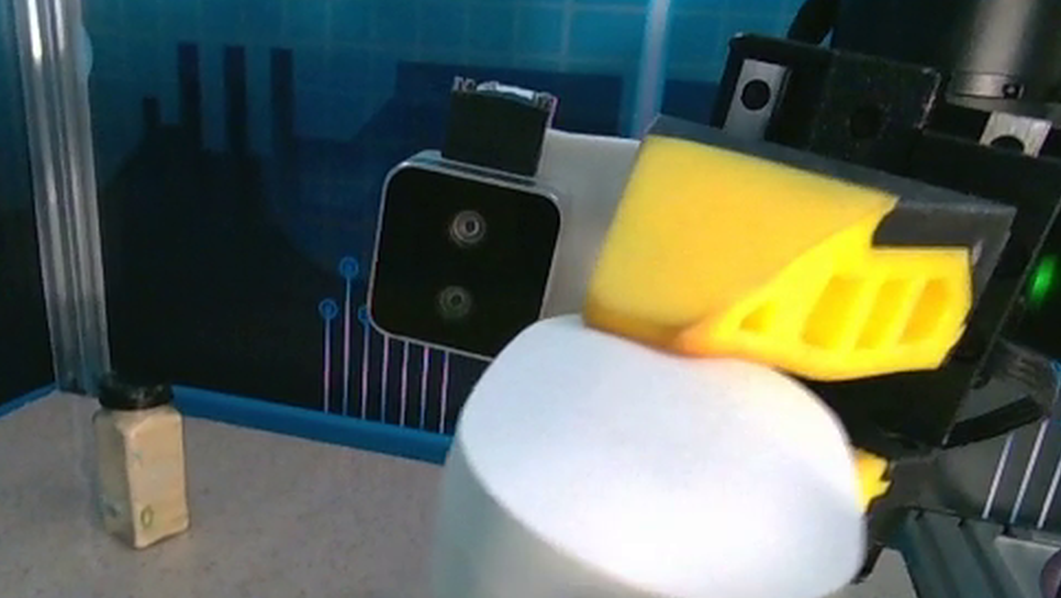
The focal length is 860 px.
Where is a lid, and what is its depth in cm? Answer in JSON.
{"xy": [121, 394], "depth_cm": 50.3}
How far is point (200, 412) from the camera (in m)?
0.790
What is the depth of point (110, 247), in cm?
79.1
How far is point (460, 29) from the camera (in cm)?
63.4
